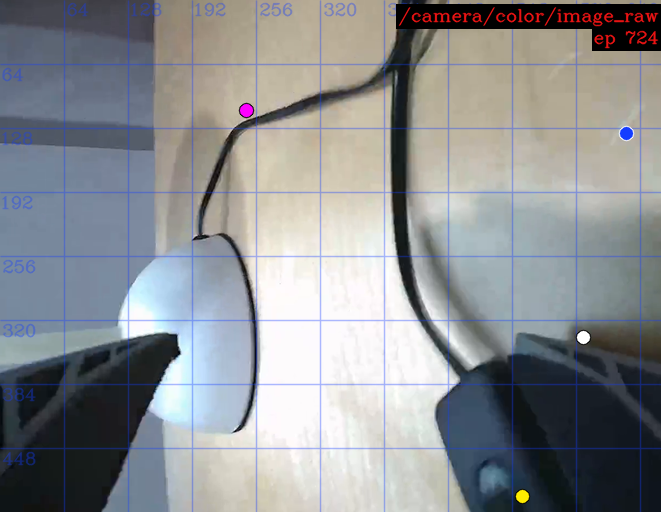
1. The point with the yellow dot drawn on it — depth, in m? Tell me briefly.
That's 0.119m.
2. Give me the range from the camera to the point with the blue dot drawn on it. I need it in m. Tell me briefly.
Roughly 0.102m from the viewpoint.
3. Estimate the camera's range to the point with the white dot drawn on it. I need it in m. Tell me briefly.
About 0.115m.
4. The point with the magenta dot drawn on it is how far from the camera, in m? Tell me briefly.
Its depth is about 0.299m.
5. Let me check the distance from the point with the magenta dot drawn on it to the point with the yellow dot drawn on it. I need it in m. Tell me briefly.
~0.245m
